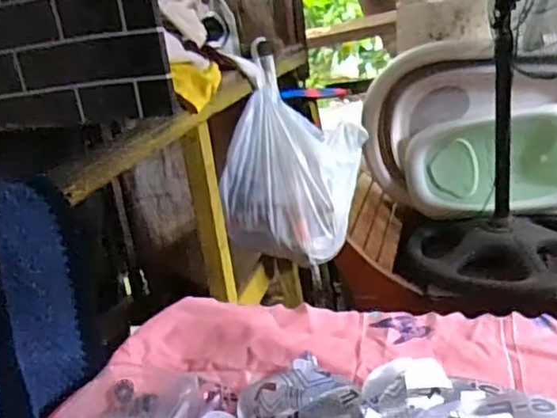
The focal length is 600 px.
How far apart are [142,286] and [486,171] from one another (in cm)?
130.2

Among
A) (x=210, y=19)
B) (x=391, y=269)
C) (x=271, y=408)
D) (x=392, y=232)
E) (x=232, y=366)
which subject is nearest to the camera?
(x=271, y=408)

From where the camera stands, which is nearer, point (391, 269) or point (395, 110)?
point (391, 269)

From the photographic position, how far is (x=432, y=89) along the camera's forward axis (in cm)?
173.3

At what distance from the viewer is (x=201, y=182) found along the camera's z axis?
101.6 cm

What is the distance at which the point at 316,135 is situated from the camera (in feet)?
4.35

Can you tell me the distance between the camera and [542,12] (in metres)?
1.38

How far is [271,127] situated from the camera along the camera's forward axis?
4.372 ft

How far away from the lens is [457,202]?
171.1cm

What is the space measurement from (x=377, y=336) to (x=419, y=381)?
17.2cm

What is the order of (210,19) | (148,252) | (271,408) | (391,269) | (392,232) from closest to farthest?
1. (271,408)
2. (210,19)
3. (391,269)
4. (392,232)
5. (148,252)

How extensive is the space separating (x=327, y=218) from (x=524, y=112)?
2.232ft

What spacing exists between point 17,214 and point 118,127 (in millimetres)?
417

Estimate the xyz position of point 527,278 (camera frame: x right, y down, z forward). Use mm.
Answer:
(577, 160, 1391)

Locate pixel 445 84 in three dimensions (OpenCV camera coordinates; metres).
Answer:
(0.480, -0.359, 1.731)

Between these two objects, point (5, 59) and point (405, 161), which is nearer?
point (5, 59)

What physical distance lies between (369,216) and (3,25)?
1040mm

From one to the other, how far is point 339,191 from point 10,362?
91.4 centimetres

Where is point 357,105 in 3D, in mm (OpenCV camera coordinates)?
(239, -313, 1820)

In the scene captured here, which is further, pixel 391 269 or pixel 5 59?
pixel 391 269

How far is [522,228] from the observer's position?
154.7cm

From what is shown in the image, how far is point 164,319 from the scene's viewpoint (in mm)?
737

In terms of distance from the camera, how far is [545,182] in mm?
1619
